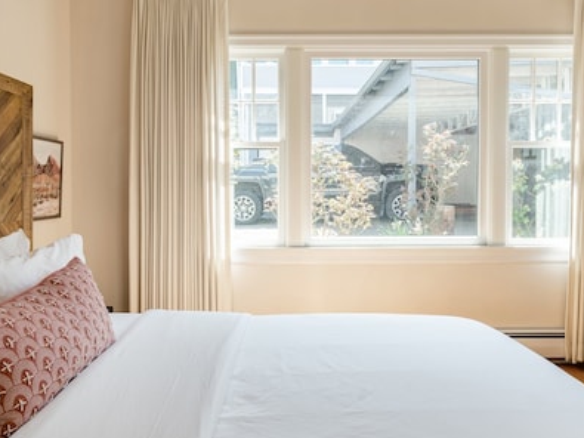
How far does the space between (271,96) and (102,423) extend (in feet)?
7.75

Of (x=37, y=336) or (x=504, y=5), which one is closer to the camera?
(x=37, y=336)

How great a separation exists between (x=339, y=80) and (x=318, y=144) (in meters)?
0.45

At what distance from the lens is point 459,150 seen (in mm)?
3070

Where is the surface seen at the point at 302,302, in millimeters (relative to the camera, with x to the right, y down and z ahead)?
(65, 545, 3018)

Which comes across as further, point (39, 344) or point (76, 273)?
point (76, 273)

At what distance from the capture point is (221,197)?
2.84 m

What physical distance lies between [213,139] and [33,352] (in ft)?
6.25

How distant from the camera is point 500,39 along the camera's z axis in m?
2.91

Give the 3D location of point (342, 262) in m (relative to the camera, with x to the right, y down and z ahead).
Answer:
(0.33, 0.28, 3.01)

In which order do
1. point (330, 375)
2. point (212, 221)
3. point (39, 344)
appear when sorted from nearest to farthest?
1. point (39, 344)
2. point (330, 375)
3. point (212, 221)

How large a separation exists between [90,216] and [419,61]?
240cm

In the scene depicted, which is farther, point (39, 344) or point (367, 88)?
point (367, 88)

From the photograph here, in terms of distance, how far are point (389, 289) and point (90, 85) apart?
2348 mm

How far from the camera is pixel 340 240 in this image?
3077 mm

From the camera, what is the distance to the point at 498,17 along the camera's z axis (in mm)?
2904

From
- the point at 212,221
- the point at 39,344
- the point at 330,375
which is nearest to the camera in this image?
the point at 39,344

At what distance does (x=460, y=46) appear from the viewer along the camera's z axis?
2939 mm

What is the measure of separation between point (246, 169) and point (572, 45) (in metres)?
2.27

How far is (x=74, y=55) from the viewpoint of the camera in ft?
9.22

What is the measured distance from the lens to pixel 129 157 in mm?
2837

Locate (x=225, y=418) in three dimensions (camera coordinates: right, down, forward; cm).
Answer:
(-17, 49, 114)

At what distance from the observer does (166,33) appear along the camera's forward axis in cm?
276
